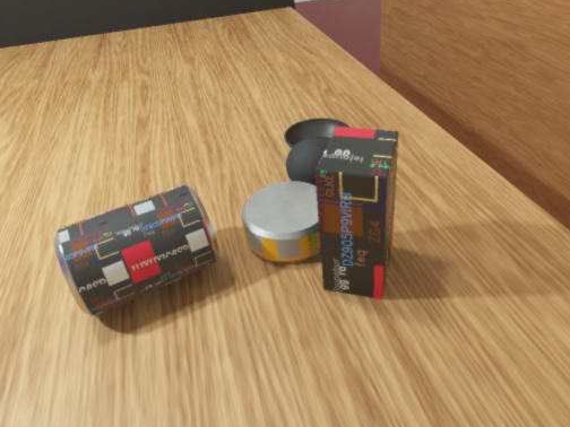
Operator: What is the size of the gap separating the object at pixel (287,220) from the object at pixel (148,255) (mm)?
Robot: about 30 mm
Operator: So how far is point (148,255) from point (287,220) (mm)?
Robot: about 117 mm
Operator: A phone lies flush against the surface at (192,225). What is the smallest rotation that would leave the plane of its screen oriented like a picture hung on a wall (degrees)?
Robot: about 40 deg
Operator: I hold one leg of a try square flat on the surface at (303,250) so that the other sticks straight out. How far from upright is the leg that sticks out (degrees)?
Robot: about 90 deg
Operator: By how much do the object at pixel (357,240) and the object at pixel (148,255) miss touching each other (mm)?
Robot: about 89 mm
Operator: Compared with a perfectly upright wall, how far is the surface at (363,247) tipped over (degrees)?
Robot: about 0 deg
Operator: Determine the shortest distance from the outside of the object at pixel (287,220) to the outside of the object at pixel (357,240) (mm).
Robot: about 6 mm
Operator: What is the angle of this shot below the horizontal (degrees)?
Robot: about 38 deg
